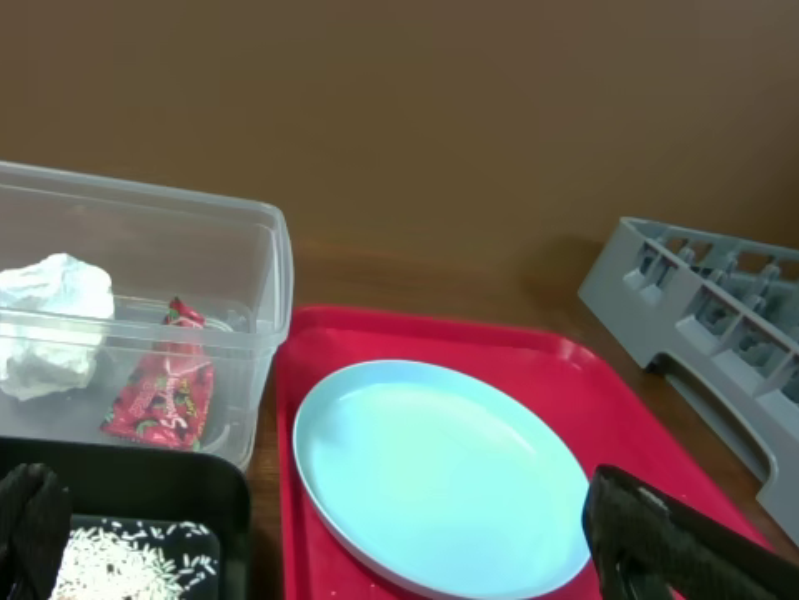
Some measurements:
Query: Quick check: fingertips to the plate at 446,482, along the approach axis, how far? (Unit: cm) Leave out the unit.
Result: 18.3
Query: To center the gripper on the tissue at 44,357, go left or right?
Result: left
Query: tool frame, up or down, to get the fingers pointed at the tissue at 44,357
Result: down
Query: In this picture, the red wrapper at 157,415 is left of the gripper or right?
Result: left
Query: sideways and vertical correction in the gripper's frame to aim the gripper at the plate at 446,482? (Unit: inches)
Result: 2.9 right / 7.0 down
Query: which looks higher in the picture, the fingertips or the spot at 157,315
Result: the spot at 157,315
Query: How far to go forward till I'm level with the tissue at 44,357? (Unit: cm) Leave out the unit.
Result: 19.9
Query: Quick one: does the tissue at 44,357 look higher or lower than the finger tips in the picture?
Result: higher
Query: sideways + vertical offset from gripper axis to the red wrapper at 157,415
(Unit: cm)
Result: 10.1 left / 12.9 down
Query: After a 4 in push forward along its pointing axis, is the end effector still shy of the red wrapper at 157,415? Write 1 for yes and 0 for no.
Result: 1
